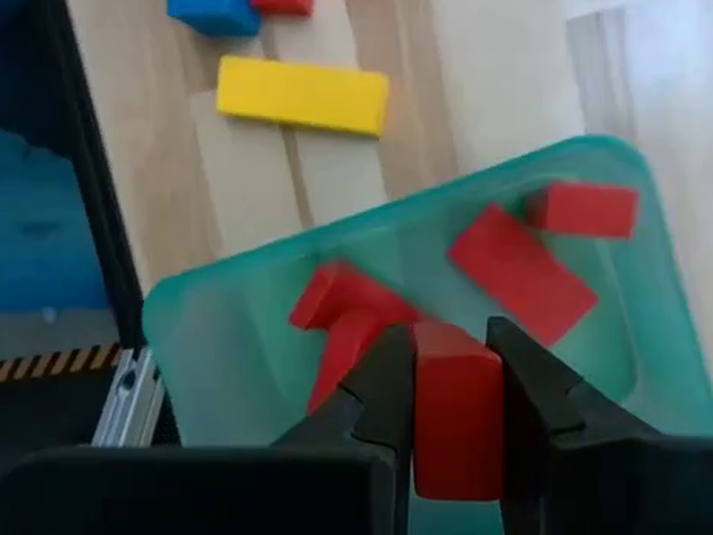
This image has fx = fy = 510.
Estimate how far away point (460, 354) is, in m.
0.083
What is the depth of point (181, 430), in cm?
19.5
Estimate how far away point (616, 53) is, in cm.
20.3
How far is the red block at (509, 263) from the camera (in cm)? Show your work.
Real span ≈ 5.7 cm
Edge pixels: (469, 227), (574, 323)
Apparent span = √((574 - 469)² + (323 - 227)²) = 142 px
Distance from the camera = focal length · real span / apparent span = 510 · 5.7 / 142 = 20.5 cm
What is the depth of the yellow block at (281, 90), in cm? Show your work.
Real span ≈ 7.6 cm
Edge pixels: (220, 82), (386, 105)
Apparent span = √((386 - 220)² + (105 - 82)²) = 168 px
Distance from the camera = focal length · real span / apparent span = 510 · 7.6 / 168 = 23.1 cm
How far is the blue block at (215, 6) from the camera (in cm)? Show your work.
Real span ≈ 3.4 cm
Edge pixels: (167, 6), (251, 6)
Apparent span = 251 - 167 = 84 px
Distance from the camera = focal length · real span / apparent span = 510 · 3.4 / 84 = 20.6 cm
